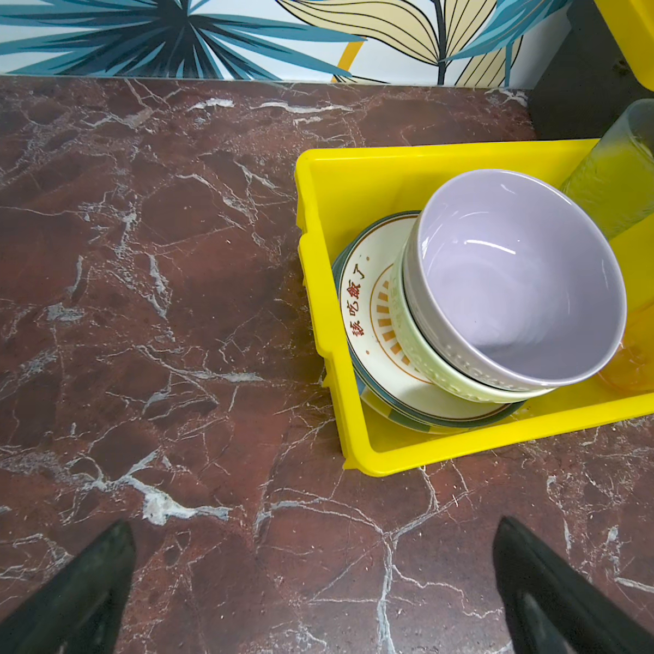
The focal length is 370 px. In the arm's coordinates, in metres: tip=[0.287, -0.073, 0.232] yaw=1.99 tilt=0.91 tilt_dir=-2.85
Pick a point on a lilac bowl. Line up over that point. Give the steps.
Lilac bowl: at (516, 296)
Going straight down, the gripper lands at: (267, 519)
Gap right in the image ~ 0.196 m
Gap up in the image ~ 0.155 m
Image right, in the arm's axes = (cos(yaw), sin(yaw)) = (cos(1.99), sin(1.99)) = (-0.407, 0.913)
Image up, in the arm's axes = (-sin(yaw), cos(yaw)) = (-0.913, -0.407)
Move = gap right * image right + gap up * image up = 0.196 * (-0.407, 0.913) + 0.155 * (-0.913, -0.407) = (-0.221, 0.116) m
Goal = tip + move = (0.287, -0.073) + (-0.221, 0.116) = (0.066, 0.043) m
Length of the move = sqrt((-0.221)**2 + 0.116**2) = 0.250 m
Lined up already (within 0.02 m)? 0.250 >= 0.02, so no
